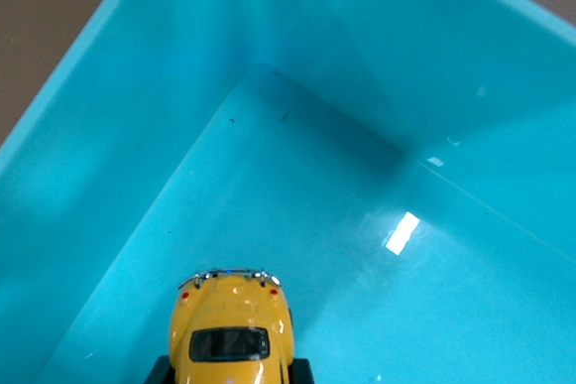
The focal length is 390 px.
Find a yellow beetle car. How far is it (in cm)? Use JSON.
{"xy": [231, 339], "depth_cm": 13.2}
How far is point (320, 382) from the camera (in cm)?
20.0
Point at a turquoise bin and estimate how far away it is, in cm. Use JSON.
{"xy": [374, 153], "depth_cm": 20.8}
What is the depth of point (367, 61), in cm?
16.2
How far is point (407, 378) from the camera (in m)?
0.199
